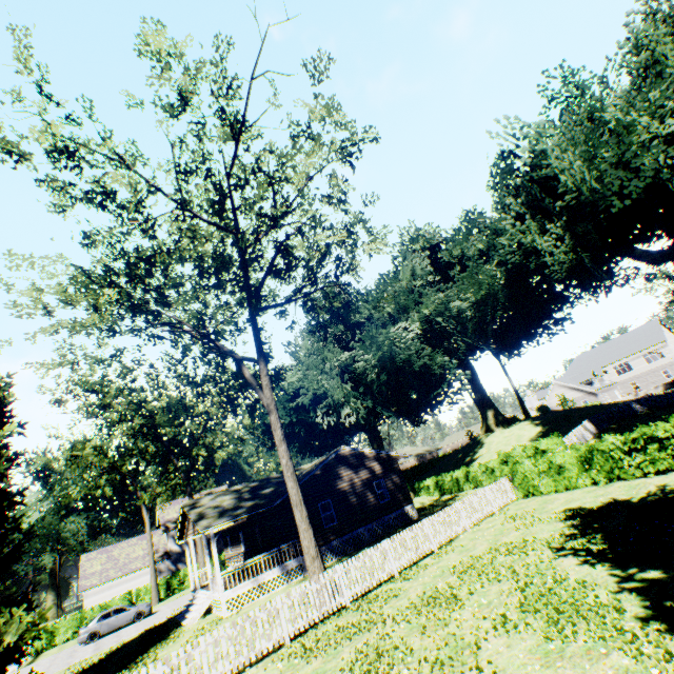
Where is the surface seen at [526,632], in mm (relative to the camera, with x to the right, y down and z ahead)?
(3955, 6180, 7051)

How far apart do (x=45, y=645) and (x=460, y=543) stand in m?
39.4

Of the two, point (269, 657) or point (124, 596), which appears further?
point (124, 596)

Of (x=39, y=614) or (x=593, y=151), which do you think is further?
(x=593, y=151)

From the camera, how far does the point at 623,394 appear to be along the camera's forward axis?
209ft

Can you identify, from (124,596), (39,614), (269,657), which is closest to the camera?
(269,657)

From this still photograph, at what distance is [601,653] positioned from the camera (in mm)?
5781

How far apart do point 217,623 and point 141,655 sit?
371 centimetres

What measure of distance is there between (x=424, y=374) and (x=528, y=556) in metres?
24.4

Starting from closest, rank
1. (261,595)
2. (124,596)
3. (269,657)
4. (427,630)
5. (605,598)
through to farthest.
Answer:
1. (605,598)
2. (427,630)
3. (269,657)
4. (261,595)
5. (124,596)

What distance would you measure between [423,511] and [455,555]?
16.0 meters

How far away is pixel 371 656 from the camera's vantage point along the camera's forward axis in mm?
8492

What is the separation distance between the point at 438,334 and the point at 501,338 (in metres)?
10.4

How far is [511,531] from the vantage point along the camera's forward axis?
14312mm

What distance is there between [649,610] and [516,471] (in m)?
14.0

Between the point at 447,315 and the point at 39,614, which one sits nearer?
the point at 39,614

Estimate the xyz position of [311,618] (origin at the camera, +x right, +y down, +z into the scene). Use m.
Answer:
(-0.90, 9.85, 11.79)

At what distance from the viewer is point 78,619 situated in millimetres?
31594

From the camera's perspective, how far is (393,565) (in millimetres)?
14109

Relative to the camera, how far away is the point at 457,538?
16.3 metres

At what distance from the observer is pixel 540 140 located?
23.8 meters

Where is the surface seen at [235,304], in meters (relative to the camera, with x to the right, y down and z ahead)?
(-6.24, -1.97, 20.70)

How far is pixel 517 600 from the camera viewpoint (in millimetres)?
8438
